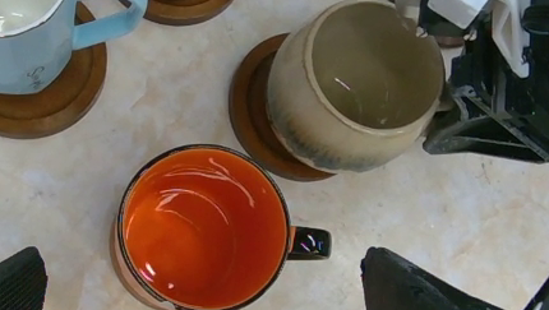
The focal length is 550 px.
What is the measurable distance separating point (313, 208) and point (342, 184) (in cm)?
3.0

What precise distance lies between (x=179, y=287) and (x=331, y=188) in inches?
5.24

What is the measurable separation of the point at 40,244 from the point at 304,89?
190 millimetres

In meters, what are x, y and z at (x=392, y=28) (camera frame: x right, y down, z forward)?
(0.069, -0.075, 0.349)

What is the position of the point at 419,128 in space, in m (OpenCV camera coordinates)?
(0.080, -0.014, 0.325)

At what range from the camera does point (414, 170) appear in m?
0.43

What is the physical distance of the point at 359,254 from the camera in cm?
40.1

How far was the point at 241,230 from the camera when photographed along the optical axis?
0.33m

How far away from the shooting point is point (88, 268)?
339 mm

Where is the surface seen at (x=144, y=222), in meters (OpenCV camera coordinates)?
(-0.083, 0.043, 0.343)

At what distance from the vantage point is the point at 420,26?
260 mm

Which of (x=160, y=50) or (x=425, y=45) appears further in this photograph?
(x=160, y=50)

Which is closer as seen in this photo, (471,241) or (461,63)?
(461,63)

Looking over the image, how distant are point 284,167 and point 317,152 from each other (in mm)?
55

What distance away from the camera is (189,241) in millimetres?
353

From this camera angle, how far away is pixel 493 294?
427 mm

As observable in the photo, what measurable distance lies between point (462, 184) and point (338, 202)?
0.10 meters

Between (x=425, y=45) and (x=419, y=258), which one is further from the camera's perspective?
(x=419, y=258)

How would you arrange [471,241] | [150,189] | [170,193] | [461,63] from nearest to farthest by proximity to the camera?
1. [461,63]
2. [150,189]
3. [170,193]
4. [471,241]

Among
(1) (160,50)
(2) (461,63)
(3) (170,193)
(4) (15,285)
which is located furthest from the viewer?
(1) (160,50)

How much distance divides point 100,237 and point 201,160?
101 mm

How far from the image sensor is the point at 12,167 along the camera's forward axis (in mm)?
338

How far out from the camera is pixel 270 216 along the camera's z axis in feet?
0.99
